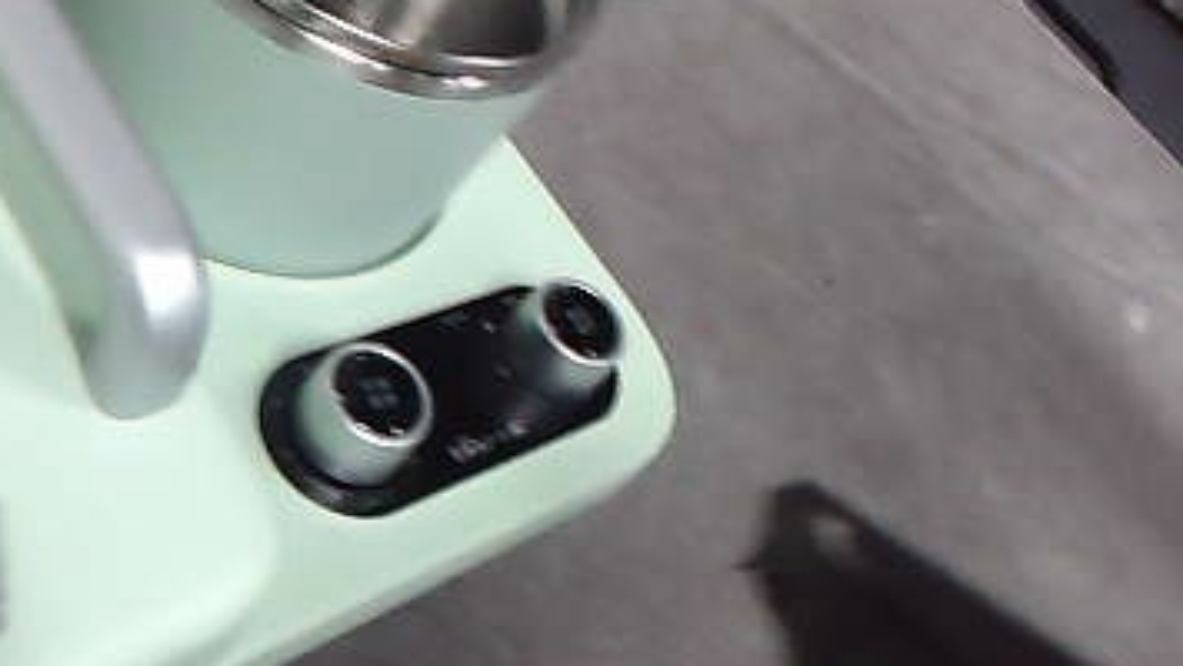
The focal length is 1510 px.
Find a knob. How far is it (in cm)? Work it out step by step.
Position in the image: (361, 397)
Opposite edges: (310, 463), (409, 364)
Apparent span = √((409 - 310)² + (463 - 364)²) = 140 px
Real span ≈ 3.8 cm
Depth = focal length × real span / apparent span = 1510 × 3.8 / 140 = 41.0 cm
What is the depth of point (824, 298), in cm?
65.2
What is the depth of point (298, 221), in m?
0.416
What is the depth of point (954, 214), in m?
0.747
